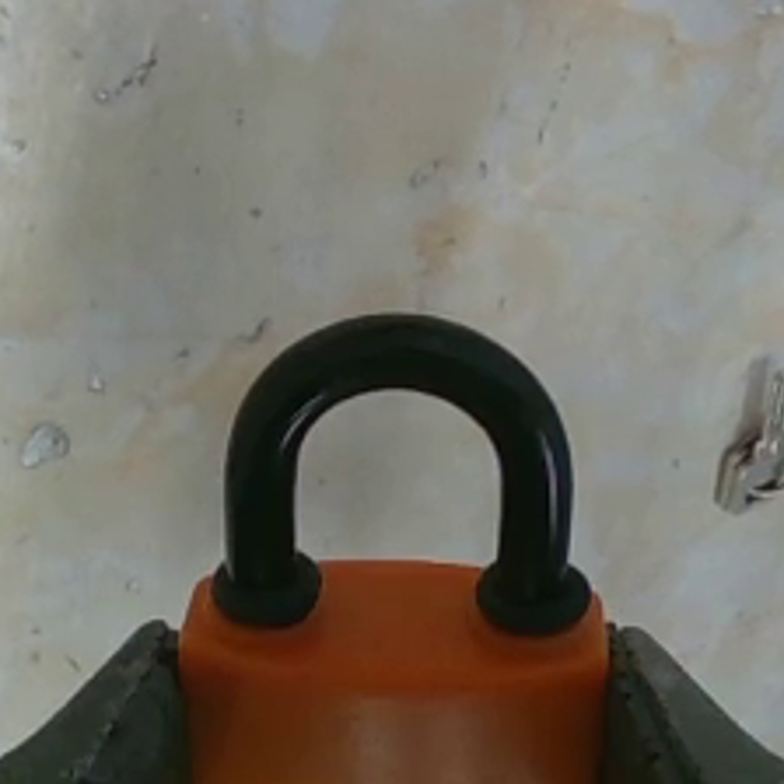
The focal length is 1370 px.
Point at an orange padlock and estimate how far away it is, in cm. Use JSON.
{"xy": [397, 757], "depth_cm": 13.0}
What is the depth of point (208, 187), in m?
0.23
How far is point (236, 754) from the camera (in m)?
0.13
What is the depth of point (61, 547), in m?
0.25
